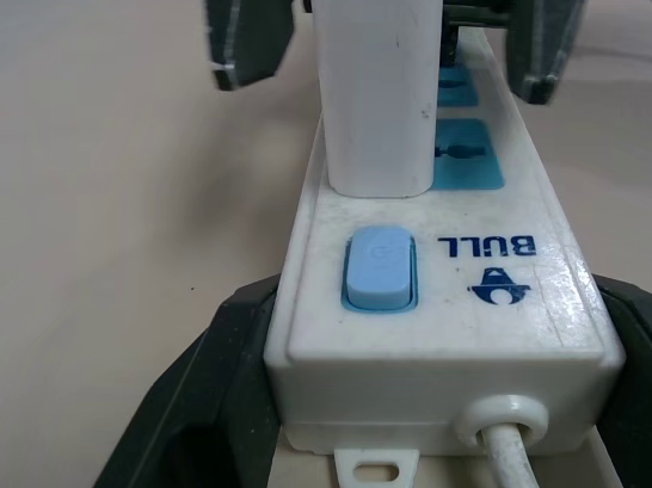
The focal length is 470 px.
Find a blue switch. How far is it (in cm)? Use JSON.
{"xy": [377, 270], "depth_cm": 7.9}
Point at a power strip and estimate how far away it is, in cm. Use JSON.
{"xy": [479, 310], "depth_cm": 7.6}
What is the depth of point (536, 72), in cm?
7.4
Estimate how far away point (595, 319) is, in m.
0.075
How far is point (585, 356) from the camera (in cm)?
7.1
